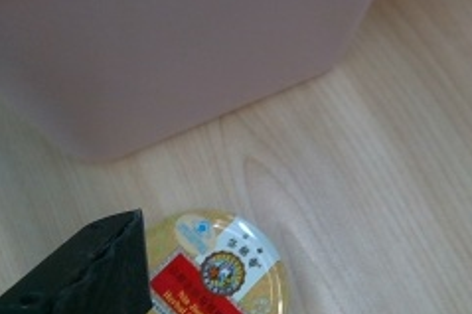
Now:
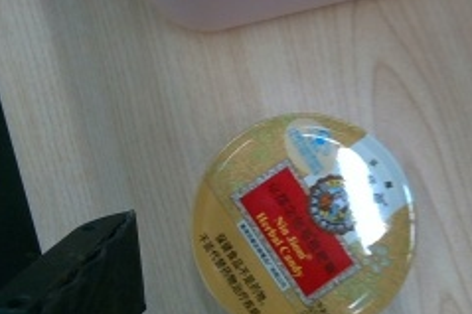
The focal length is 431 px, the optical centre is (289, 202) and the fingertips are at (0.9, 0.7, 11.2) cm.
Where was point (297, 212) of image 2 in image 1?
[193, 284]
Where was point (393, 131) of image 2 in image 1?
[267, 206]
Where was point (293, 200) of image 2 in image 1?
[189, 276]
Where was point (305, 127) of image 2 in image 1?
[189, 220]
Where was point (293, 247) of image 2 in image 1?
[195, 312]
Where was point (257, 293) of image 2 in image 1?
out of view
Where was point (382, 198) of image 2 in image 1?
[256, 261]
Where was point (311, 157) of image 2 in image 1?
[197, 241]
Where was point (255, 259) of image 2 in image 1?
out of view
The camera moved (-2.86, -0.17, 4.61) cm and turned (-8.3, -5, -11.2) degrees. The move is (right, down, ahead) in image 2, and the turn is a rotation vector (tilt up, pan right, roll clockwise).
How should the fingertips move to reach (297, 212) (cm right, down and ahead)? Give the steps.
In image 1: (193, 284)
Lens distortion: small
With the camera's turn undone = (193, 284) rotated by (8.3, 5, 11.2) degrees = (225, 204)
Disparity in x = 225 - 297 = -72 px
Pixels from centre = 225 - 289 = -64 px
Depth = (focal length · move right - pixels from centre · move ahead) / disparity = (431 · (-2.86) - (-64) · 4.61) / (-72) = (-1232.66 - (-295.04)) / (-72) = -937.62 / (-72) = 13.0 cm
Right of the camera = (x - centre x) · depth / focal length = (297 - 289) · 13.0 / 431 = 0.2 cm
Down from the camera = (y - centre y) · depth / focal length = (212 - 202) · 13.0 / 431 = 0.3 cm
From the fingertips = (right, down, depth) - fingertips = (0.2, 0.3, 13.0) - (0.9, 0.7, 11.2) = (-0.7, -0.4, 1.8) cm
Between the fingers? no
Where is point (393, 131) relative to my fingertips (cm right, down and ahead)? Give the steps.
In image 1: (267, 206)
Lens distortion: small
With the camera's turn undone = (267, 206) rotated by (8.3, 5, 11.2) degrees = (310, 143)
Disparity in x = 310 - 393 = -83 px
Pixels from centre = 310 - 289 = 21 px
Depth = (focal length · move right - pixels from centre · move ahead) / disparity = (431 · (-2.86) - 21 · 4.61) / (-83) = (-1232.66 - 96.81) / (-83) = -1329.47 / (-83) = 16.0 cm
Right of the camera = (x - centre x) · depth / focal length = (393 - 289) · 16.0 / 431 = 3.9 cm
Down from the camera = (y - centre y) · depth / focal length = (131 - 202) · 16.0 / 431 = -2.6 cm
From the fingertips = (right, down, depth) - fingertips = (3.9, -2.6, 16.0) - (0.9, 0.7, 11.2) = (3.0, -3.3, 4.8) cm
Between the fingers? no
